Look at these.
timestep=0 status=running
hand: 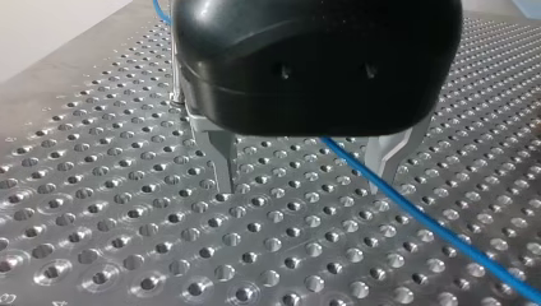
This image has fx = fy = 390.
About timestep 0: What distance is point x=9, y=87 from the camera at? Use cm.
28.7
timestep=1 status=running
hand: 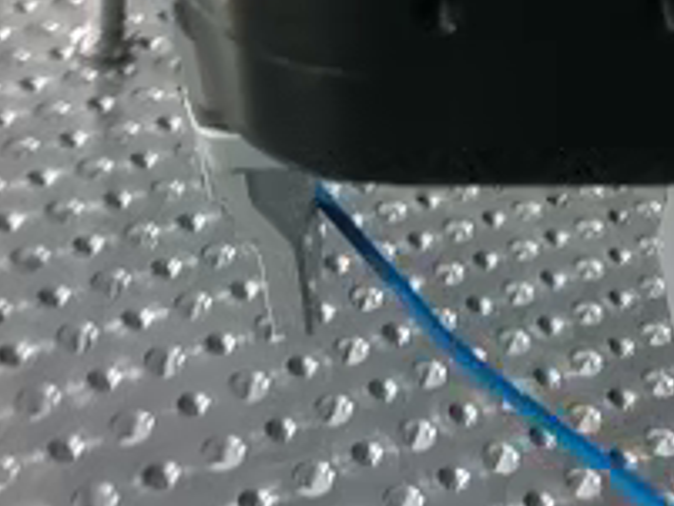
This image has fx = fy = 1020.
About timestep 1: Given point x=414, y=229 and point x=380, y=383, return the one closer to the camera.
point x=380, y=383
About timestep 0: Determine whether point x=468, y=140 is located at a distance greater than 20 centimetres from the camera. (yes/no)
yes
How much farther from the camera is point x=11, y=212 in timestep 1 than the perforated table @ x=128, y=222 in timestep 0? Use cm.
7.3
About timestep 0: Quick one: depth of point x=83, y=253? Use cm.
17.3
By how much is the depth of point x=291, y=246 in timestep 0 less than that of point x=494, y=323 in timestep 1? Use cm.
7.8
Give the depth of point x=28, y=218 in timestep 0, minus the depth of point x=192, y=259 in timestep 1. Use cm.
-7.7
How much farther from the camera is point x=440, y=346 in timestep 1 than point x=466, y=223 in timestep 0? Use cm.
3.8
